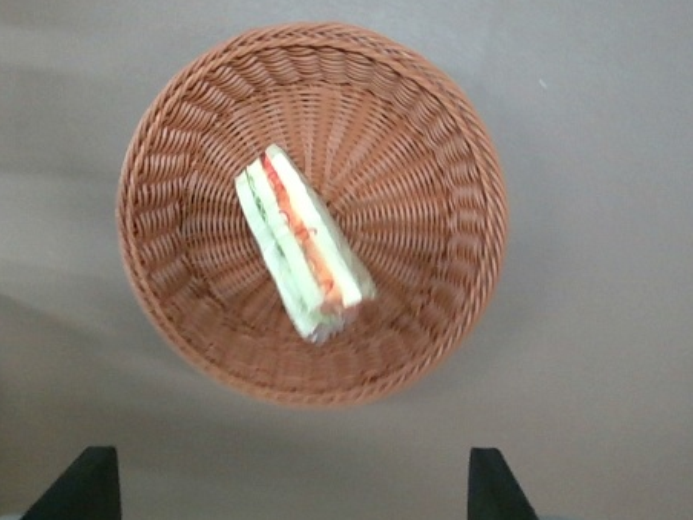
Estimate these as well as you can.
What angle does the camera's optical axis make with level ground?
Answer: 76°
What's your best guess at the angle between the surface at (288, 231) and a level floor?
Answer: 48°
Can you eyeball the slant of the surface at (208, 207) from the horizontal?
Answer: 5°
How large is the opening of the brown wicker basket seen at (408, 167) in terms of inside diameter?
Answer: 273 mm
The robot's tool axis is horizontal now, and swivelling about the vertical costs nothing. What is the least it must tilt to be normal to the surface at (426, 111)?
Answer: 27°
